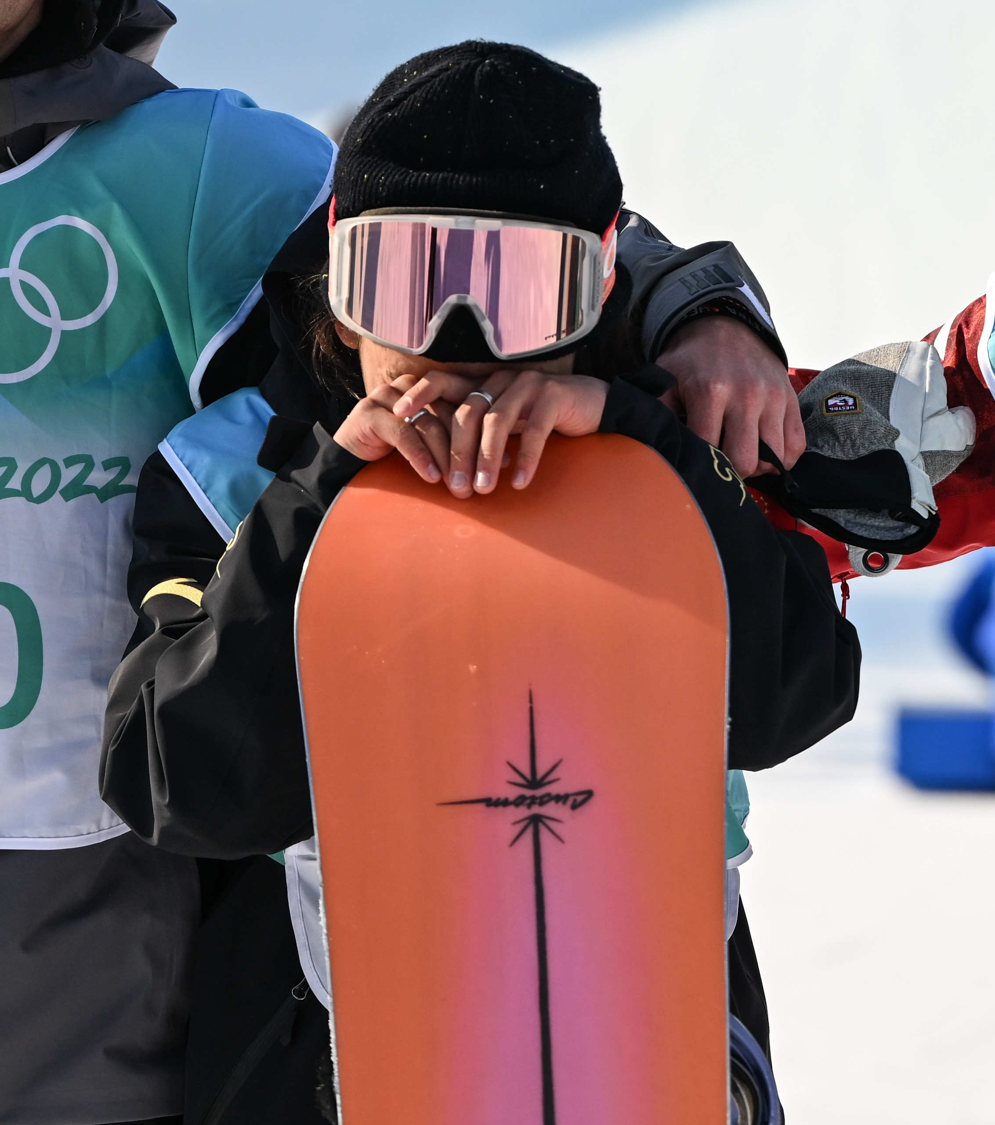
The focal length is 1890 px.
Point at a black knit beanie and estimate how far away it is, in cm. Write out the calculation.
Location: (482, 139)
Opposite edges: (347, 135), (606, 144)
Size in the image = √((606 − 347)² + (144 − 135)²) = 259 px
True size ≈ 18.5 cm
Depth = focal length × true size ÷ size in the image = 1890 × 18.5 ÷ 259 = 135.0 cm
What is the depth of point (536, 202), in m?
1.34
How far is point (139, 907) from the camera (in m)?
1.65
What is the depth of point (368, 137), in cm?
135.8
